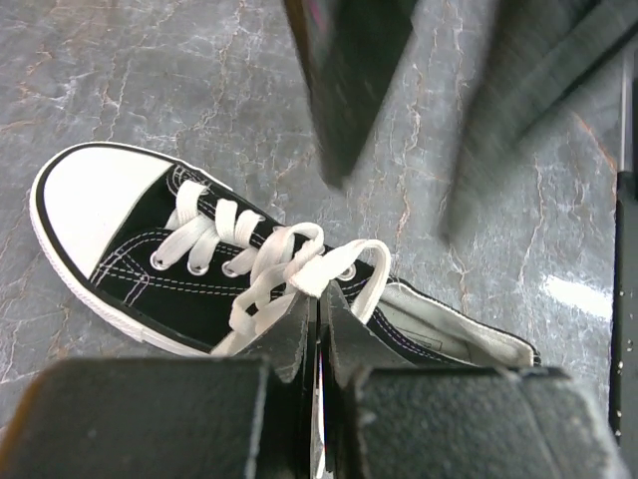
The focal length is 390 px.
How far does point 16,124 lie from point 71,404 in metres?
0.28

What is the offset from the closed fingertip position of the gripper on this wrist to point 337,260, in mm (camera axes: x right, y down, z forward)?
(6, -11, 5)

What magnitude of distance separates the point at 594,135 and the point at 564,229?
11.3 cm

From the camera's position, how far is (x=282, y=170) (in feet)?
0.86

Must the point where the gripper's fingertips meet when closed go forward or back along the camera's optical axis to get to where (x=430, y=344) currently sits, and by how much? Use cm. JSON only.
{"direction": "forward", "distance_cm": 4.0}

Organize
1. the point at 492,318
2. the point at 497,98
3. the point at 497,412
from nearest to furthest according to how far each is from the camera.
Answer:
the point at 497,412, the point at 497,98, the point at 492,318

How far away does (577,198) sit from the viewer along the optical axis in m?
0.31

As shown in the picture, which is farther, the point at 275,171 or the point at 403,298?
the point at 275,171

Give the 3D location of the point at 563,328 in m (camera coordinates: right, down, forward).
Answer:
(0.162, 0.060, 0.264)

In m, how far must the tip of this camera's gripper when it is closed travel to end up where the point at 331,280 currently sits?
0.005

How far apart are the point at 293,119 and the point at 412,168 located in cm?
9.3

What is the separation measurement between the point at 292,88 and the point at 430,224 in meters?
0.14

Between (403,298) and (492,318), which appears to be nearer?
(403,298)

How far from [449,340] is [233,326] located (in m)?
0.10

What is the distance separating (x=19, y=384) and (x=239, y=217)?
13.6cm

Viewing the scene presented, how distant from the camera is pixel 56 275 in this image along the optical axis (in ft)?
0.69

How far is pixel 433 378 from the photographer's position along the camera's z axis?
33 mm

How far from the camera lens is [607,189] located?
0.32 meters

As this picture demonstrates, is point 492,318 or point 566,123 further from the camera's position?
point 566,123

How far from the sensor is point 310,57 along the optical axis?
0.11m

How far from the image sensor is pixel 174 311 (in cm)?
18.5

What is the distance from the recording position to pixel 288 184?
0.26 meters

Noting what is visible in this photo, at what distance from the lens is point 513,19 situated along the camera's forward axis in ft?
0.24

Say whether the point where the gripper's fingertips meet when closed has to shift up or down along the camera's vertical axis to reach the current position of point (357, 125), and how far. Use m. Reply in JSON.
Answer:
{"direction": "up", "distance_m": 0.059}

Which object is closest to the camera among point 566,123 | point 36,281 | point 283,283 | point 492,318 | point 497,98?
point 497,98

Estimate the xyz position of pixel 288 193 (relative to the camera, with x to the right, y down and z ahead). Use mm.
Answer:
(-24, -32, 257)

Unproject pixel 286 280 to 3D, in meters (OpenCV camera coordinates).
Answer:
(-0.016, 0.016, 0.162)
